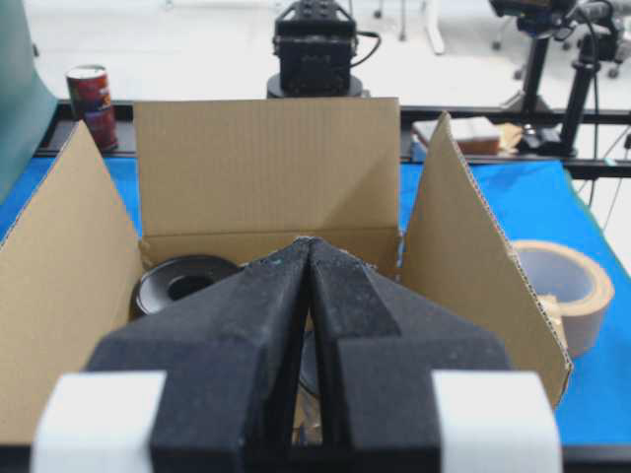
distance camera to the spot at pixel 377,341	7.6cm
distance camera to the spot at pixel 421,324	8.5cm
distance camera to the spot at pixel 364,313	9.1cm
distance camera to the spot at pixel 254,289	10.5cm
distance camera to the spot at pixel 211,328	8.2cm
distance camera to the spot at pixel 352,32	64.1cm
